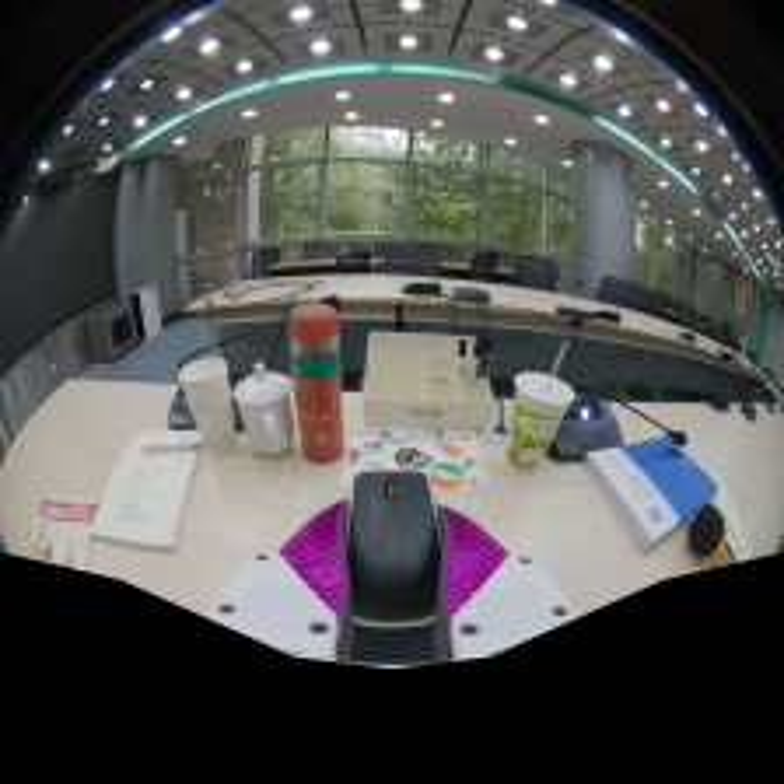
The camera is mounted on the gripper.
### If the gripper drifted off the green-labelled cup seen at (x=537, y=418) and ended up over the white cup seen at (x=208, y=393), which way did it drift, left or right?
left

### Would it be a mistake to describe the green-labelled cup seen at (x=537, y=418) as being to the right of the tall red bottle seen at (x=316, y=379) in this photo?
no

